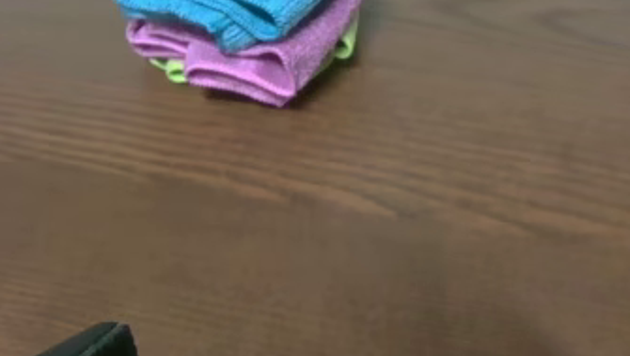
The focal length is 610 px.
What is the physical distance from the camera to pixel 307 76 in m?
0.382

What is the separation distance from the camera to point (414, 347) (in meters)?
0.269

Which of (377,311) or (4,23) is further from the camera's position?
(4,23)

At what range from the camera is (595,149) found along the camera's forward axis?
0.361m

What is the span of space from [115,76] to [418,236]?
241mm

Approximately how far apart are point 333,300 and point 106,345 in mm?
202

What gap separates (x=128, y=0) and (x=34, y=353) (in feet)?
0.664

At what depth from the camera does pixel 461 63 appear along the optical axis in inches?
17.26

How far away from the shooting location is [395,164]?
0.359 m

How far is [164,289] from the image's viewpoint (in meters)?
0.300

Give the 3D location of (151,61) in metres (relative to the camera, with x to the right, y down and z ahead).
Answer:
(-0.112, -0.082, 0.446)

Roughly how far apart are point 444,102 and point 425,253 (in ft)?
0.438

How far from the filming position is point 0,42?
470 mm

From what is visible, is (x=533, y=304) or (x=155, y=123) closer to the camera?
(x=533, y=304)

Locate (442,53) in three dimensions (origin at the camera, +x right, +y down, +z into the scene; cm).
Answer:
(9.7, -9.3, 44.8)

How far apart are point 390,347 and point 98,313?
0.130 meters

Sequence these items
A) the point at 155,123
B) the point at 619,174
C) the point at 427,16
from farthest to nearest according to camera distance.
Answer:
the point at 427,16
the point at 155,123
the point at 619,174

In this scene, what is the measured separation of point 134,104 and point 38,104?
0.058 meters

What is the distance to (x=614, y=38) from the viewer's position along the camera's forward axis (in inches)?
18.15

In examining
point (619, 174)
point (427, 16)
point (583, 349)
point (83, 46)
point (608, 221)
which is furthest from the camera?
point (427, 16)

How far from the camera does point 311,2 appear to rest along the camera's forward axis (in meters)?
0.365

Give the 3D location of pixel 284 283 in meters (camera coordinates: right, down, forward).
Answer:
(-0.013, 0.049, 0.299)
